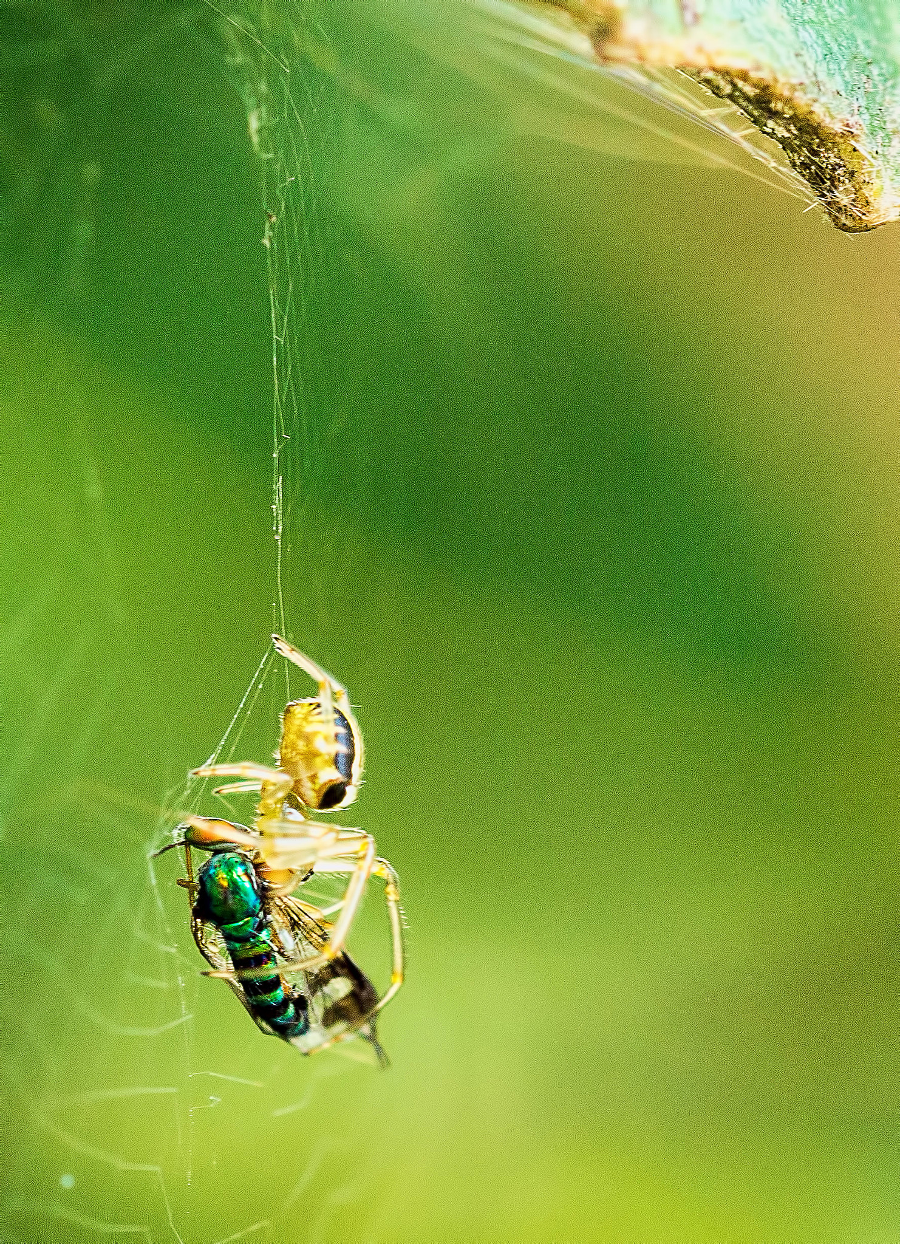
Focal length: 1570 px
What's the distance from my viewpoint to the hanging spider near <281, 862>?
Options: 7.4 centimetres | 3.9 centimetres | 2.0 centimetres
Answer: 3.9 centimetres
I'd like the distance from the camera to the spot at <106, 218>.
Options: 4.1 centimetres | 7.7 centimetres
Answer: 4.1 centimetres
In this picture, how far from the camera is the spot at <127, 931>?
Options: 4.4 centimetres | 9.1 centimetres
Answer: 4.4 centimetres
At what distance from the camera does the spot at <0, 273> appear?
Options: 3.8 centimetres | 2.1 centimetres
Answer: 3.8 centimetres
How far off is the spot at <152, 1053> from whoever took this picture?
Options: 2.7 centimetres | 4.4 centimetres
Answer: 4.4 centimetres
